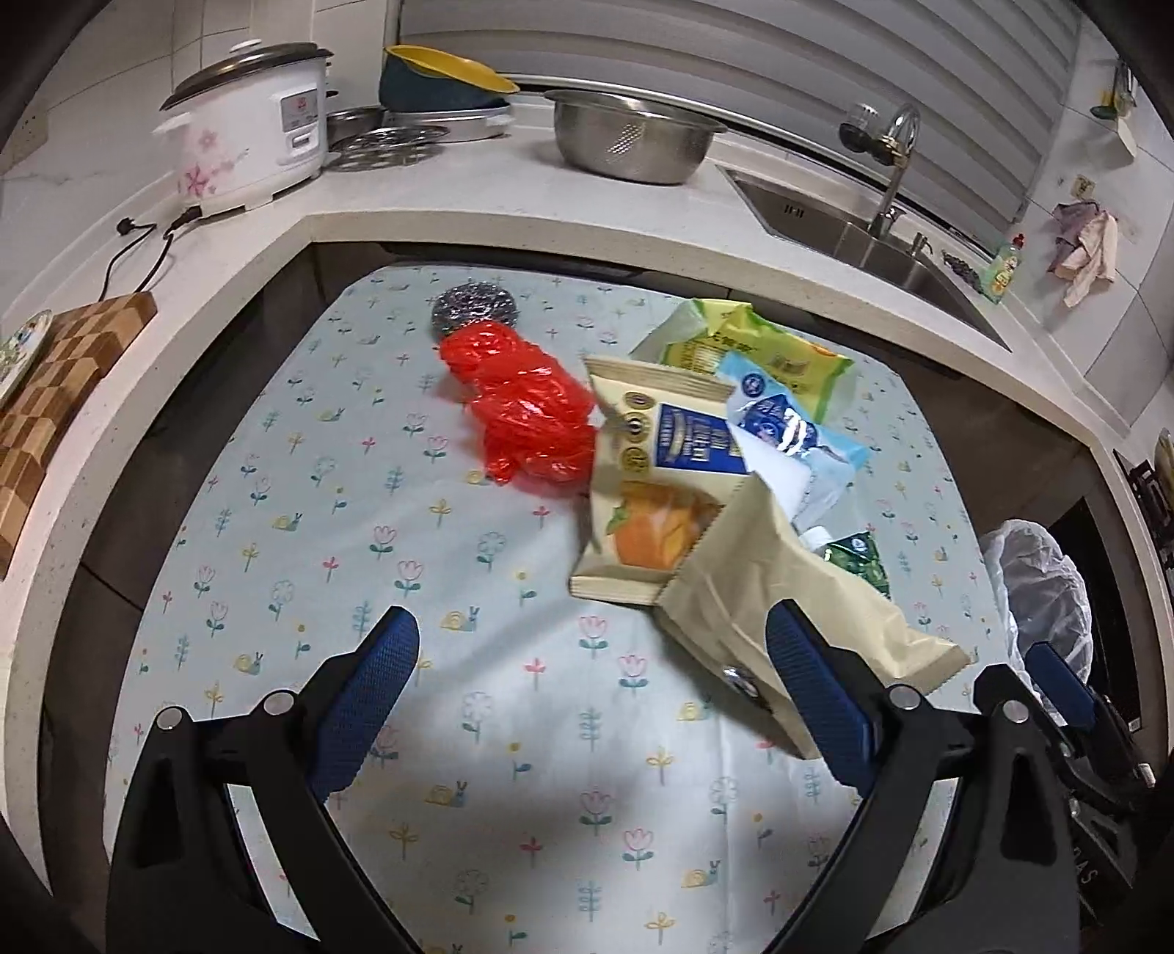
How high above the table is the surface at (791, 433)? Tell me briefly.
It's 4.7 centimeters up.
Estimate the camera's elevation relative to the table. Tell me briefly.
The camera is at 24.0 centimeters.
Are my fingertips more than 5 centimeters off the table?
Yep.
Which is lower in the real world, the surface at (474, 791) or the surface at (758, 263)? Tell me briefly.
It's the surface at (474, 791).
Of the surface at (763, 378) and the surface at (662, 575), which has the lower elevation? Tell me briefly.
The surface at (662, 575) is lower.
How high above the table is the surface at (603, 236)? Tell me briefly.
It's 6.1 centimeters up.
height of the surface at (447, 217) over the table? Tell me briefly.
It's 6.7 centimeters up.
